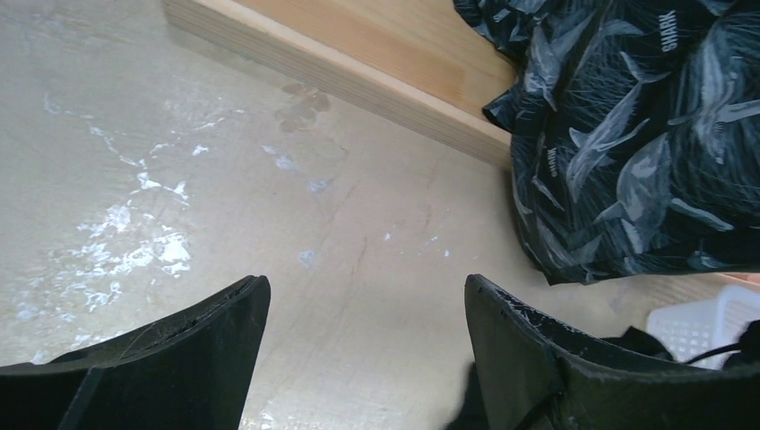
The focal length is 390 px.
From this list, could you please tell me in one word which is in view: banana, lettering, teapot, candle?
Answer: Lettering
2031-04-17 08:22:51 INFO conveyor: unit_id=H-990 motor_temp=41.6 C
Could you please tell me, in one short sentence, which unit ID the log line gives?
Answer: The unit ID in the log line is H-990.
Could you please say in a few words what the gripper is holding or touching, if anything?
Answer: Nothing, the jaws are empty
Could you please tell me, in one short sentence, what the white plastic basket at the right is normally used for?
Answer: It is normally used for holding or storing small items.
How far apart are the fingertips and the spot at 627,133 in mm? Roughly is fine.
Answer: Close to 237 millimetres.
